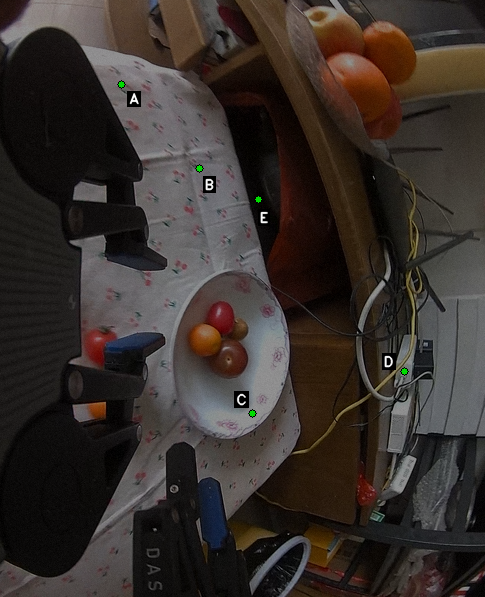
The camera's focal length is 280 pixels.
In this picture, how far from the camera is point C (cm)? roughly 29.6 cm
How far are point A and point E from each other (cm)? roughly 24.1 cm
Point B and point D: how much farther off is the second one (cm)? roughly 12.0 cm
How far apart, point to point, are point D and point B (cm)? roughly 42.8 cm
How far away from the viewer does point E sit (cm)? roughly 38.2 cm
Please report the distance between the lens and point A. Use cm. roughly 19.9 cm
